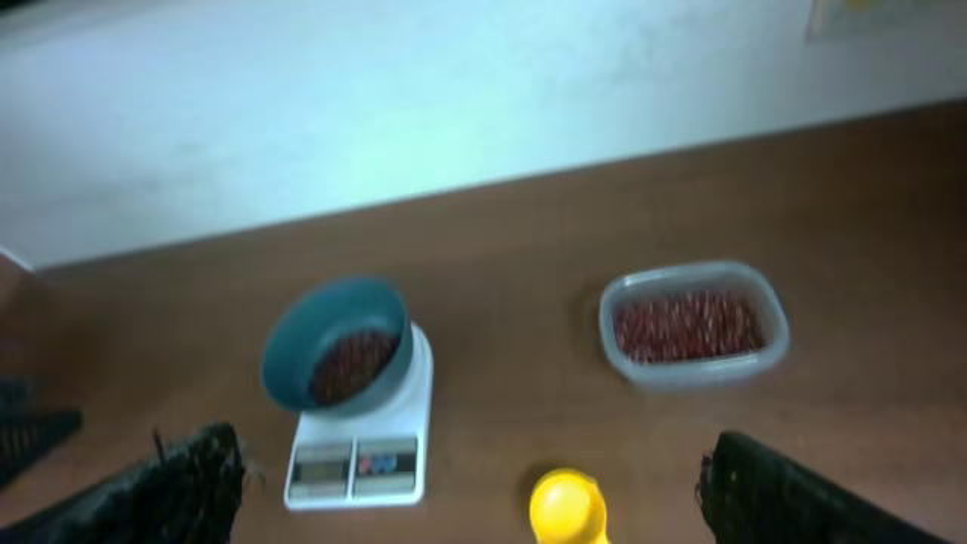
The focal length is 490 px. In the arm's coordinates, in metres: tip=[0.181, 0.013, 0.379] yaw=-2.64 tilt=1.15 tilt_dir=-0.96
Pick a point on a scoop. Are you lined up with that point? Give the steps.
Scoop: at (568, 513)
Where the gripper would land if it went straight down: below the image
Gap right in the image ≈ -0.016 m
Gap up in the image ≈ 0.083 m
Image right, in the arm's axes = (cos(yaw), sin(yaw)) = (cos(-2.64), sin(-2.64)) = (-0.877, -0.481)
Image up, in the arm's axes = (-sin(yaw), cos(yaw)) = (0.481, -0.877)
Move = gap right × image right + gap up × image up = -0.016 × (-0.877, -0.481) + 0.083 × (0.481, -0.877) = (0.054, -0.065) m
Goal = tip + move = (0.181, 0.013) + (0.054, -0.065) = (0.235, -0.052) m
Distance to move = √(0.054² + (-0.065)²) = 0.085 m
Lined up (within 0.02 m)? 0.085 ≥ 0.02, so no
